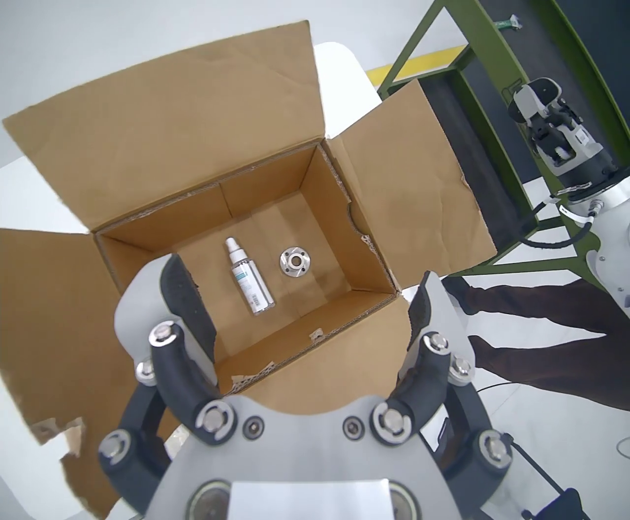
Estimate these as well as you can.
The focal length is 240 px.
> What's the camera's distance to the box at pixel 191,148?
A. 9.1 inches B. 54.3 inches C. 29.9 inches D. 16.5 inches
A
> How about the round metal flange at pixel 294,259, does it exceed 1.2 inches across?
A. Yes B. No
A
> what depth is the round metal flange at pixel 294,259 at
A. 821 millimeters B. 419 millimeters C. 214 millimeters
B
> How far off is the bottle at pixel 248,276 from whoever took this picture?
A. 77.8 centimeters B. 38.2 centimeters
B
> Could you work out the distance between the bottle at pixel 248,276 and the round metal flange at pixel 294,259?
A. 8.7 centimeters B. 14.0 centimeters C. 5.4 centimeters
A
